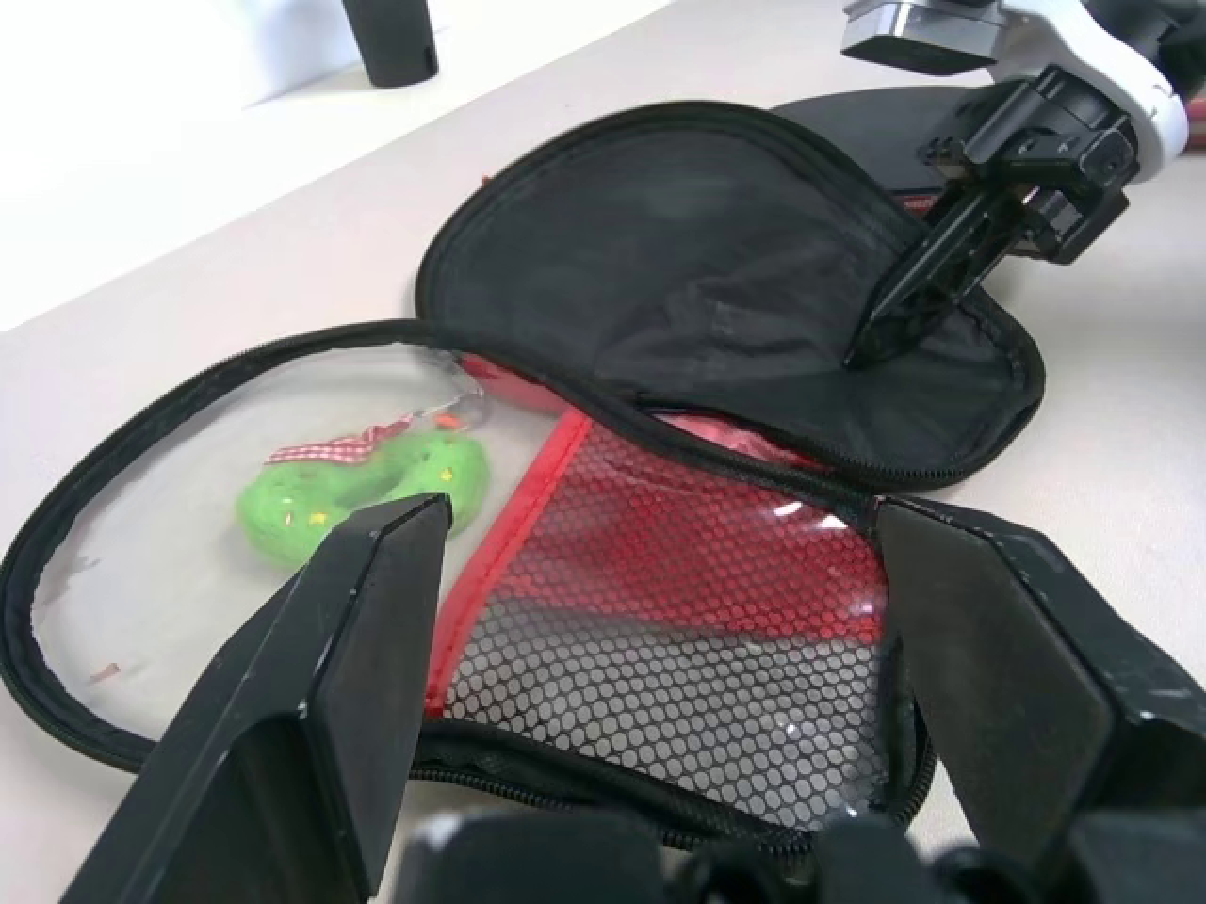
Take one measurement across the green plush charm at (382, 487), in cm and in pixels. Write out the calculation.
Real size: about 8.0 cm
Endpoints: (238, 519), (487, 465)
Size in the image = sqrt((487 - 238)^2 + (519 - 465)^2) = 255 px
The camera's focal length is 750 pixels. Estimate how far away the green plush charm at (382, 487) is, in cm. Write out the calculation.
Depth = focal length * real size / size in the image = 750 * 8.0 / 255 = 23.5 cm
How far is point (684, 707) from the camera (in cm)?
17.1
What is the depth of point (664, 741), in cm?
16.3
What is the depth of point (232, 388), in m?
0.29
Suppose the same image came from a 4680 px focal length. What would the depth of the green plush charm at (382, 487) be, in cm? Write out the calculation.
Depth = focal length * real size / size in the image = 4680 * 8.0 / 255 = 146.8 cm
